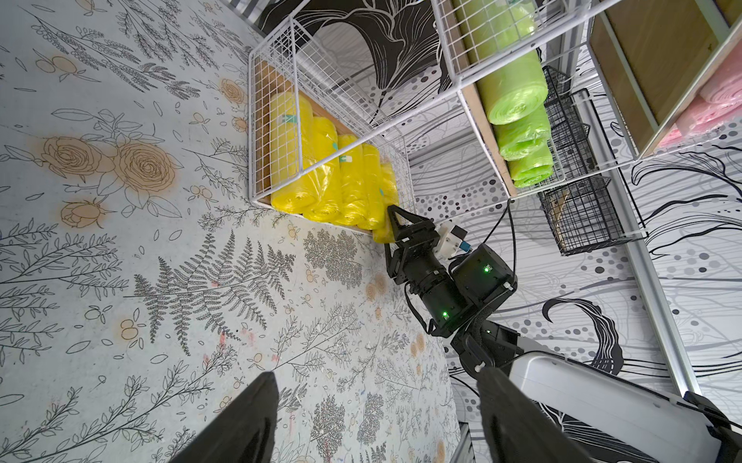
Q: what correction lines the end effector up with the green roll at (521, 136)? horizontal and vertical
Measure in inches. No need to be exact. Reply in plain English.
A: Relative to where the gripper currently aims, the green roll at (521, 136) lies 6 in to the right and 2 in up.
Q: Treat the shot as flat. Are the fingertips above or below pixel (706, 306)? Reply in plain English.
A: The fingertips appear below pixel (706, 306) in the shot.
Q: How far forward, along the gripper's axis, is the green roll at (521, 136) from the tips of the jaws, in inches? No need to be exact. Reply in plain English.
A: The fingertips would draw even with the green roll at (521, 136) after a forward move of 8 in.
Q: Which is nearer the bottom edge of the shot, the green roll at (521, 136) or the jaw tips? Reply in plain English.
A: The jaw tips are nearer the bottom of the shot than the green roll at (521, 136).
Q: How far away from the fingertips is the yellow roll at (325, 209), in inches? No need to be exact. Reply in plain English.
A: The gap from the gripper tips to the yellow roll at (325, 209) is around 10 in.
